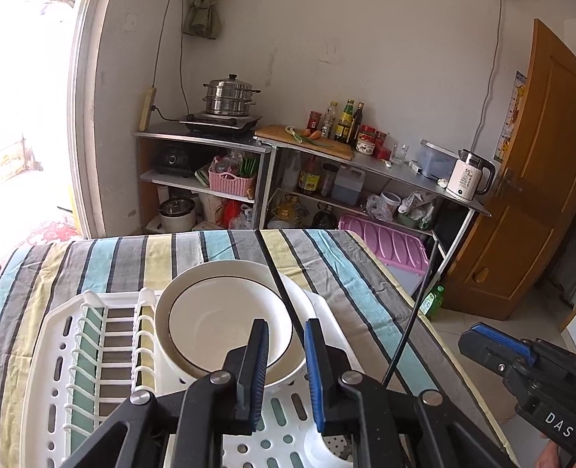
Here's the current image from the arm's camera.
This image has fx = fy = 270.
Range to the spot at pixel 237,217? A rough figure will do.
Depth: 1.45 m.
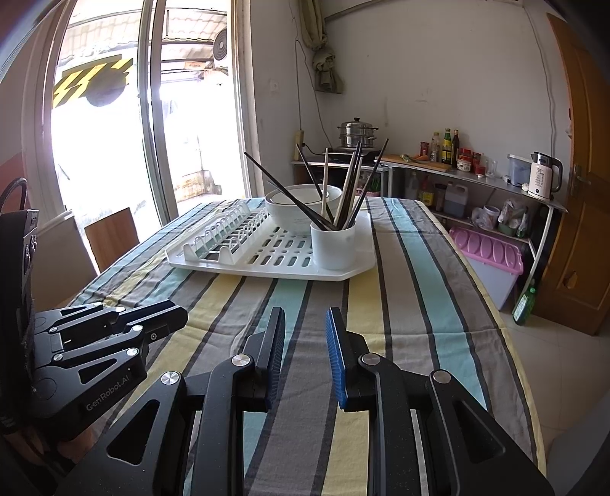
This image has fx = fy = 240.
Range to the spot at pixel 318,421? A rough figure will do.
Depth: 0.16 m.
